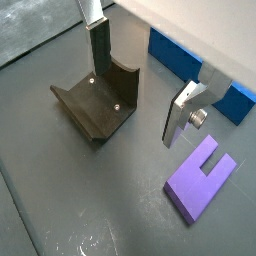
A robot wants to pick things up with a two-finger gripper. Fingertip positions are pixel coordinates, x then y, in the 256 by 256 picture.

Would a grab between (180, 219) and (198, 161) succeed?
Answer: No

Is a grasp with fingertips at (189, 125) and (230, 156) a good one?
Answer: No

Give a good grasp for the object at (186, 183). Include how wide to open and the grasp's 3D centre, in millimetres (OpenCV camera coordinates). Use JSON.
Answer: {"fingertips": [[180, 155], [219, 204]], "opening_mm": 75, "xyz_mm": [114, 58, 240]}

